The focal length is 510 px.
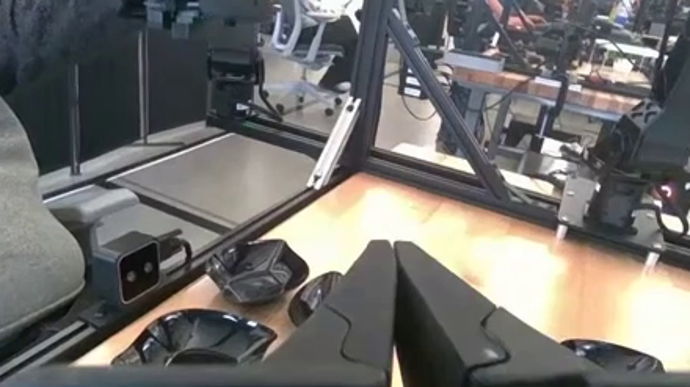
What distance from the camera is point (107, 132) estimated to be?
255.7 cm

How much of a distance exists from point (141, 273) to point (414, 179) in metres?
0.435

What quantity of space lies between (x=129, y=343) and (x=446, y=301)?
366 mm

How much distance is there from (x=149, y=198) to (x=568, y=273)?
210.0cm

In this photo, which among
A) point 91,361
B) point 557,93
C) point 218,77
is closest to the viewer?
point 91,361

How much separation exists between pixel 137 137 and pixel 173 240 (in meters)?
2.533

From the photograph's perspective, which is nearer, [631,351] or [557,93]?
[631,351]

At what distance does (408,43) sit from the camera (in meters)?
0.691

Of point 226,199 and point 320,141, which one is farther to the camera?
point 226,199

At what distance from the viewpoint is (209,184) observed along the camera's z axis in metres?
2.534

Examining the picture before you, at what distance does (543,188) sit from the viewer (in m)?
0.744

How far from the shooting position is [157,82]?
9.011 ft

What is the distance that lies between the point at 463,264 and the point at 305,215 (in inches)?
7.60

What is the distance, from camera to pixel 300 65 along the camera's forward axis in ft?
12.083

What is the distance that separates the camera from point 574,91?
5.678 feet

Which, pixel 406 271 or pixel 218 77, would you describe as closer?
pixel 406 271

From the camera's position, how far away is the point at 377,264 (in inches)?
3.65

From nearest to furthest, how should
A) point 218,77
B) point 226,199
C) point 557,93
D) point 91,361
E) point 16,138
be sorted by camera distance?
point 91,361 < point 16,138 < point 218,77 < point 557,93 < point 226,199

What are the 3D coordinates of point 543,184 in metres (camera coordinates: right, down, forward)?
(0.295, -0.014, 0.759)

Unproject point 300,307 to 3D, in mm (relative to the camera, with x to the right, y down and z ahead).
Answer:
(-36, 92, 410)

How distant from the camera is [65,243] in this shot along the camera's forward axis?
0.637 meters

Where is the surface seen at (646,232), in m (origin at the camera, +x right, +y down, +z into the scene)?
(0.381, 0.049, 0.643)

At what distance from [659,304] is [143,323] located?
511 mm
